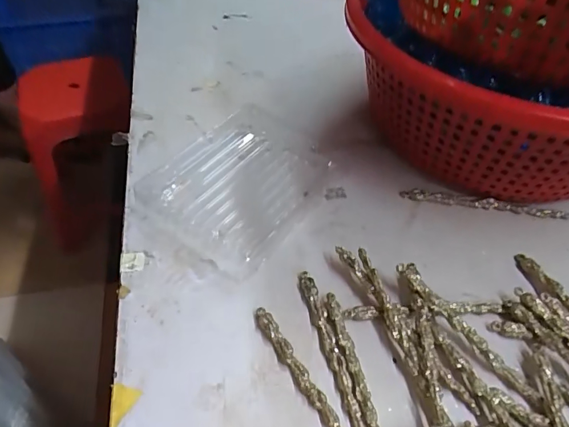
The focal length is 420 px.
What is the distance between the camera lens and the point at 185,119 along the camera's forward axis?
0.514 meters

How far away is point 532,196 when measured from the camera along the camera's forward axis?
0.415 m

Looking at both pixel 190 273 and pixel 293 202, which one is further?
pixel 293 202

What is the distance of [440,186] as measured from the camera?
1.434ft

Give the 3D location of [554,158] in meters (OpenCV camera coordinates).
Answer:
(0.221, -0.045, 0.361)

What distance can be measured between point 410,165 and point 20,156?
53.00 inches

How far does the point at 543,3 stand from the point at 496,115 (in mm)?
79

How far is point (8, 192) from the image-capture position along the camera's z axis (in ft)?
4.074

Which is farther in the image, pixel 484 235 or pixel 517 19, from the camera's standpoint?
pixel 484 235

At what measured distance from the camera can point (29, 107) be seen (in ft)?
3.270

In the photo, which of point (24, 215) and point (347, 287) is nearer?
point (347, 287)

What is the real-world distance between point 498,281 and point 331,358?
17.1 centimetres

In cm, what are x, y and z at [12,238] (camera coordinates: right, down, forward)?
(-79.3, 7.4, 118.5)

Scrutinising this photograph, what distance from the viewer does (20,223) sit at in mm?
1235

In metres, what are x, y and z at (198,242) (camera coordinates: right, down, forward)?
(-0.080, 0.027, 0.387)

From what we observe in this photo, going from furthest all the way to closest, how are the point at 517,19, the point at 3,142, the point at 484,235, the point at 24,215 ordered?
the point at 3,142, the point at 24,215, the point at 484,235, the point at 517,19

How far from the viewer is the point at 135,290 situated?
351 millimetres

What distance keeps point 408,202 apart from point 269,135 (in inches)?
6.72

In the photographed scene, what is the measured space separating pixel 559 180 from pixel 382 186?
0.152 m

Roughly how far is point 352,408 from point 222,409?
3.58 inches

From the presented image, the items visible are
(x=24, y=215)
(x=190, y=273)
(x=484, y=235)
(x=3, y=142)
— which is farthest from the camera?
(x=3, y=142)

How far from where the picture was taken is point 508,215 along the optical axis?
42.3 centimetres

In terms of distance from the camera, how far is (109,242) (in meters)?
1.276
